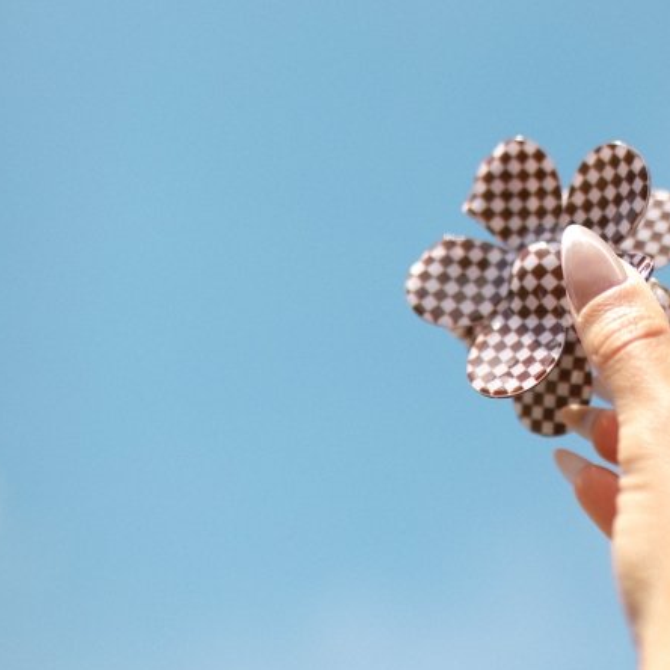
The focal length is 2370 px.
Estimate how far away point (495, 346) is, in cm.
53.8
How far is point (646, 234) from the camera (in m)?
0.564
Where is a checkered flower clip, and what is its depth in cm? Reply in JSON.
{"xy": [530, 269], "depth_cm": 53.6}
